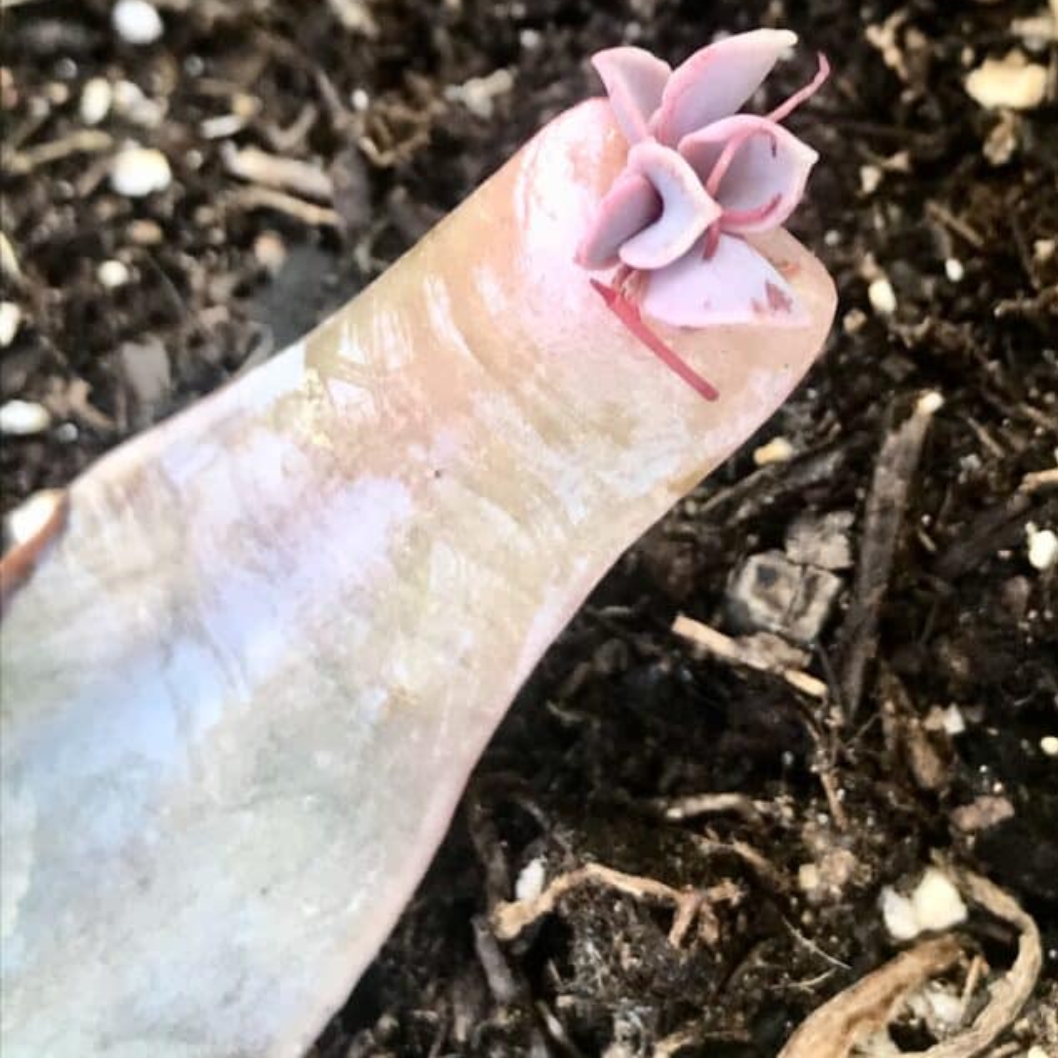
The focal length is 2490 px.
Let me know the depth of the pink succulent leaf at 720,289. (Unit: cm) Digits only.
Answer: 10.3
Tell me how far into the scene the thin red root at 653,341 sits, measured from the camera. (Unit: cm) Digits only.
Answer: 10.8
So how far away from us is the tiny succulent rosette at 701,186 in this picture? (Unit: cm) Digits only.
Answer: 10.3
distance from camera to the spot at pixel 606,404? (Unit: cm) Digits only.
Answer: 11.2
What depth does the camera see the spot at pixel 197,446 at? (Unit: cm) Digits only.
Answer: 11.9
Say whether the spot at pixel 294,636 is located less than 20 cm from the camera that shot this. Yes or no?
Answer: yes
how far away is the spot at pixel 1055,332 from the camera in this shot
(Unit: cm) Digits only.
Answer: 12.8
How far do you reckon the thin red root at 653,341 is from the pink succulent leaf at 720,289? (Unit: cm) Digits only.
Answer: 0.6
